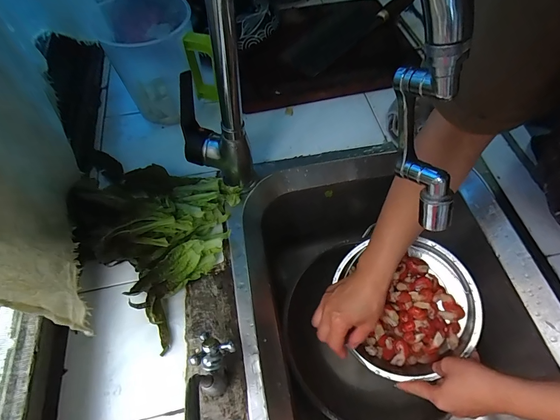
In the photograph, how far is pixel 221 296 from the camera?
38.2 centimetres

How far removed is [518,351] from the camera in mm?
470

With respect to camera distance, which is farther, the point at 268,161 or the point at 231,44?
the point at 268,161

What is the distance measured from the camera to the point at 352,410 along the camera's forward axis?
448mm

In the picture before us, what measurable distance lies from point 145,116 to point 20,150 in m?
0.25

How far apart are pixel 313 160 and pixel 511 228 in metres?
0.29

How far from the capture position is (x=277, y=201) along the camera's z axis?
0.48m

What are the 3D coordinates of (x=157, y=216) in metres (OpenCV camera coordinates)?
(-0.149, 0.008, 0.392)

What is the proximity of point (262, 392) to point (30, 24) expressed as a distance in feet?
1.83

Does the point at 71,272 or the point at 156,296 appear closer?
the point at 71,272

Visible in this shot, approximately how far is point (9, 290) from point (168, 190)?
0.802 feet

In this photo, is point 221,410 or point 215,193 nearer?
point 221,410

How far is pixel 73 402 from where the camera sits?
33.9 cm

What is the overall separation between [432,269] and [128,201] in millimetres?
481

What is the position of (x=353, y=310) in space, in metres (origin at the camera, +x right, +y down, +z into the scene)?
(0.097, 0.131, 0.410)

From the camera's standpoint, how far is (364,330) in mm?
425

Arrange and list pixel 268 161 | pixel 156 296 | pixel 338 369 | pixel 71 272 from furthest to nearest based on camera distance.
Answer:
pixel 338 369 → pixel 268 161 → pixel 156 296 → pixel 71 272

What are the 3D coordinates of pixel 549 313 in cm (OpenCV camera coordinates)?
(32.7, 12.6, 37.5)

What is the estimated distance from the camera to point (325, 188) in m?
0.49

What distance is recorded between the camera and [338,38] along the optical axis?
0.59 meters

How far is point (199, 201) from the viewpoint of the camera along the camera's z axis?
418 mm

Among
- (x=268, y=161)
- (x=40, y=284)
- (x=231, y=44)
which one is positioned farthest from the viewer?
(x=268, y=161)

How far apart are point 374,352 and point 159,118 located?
1.685 ft
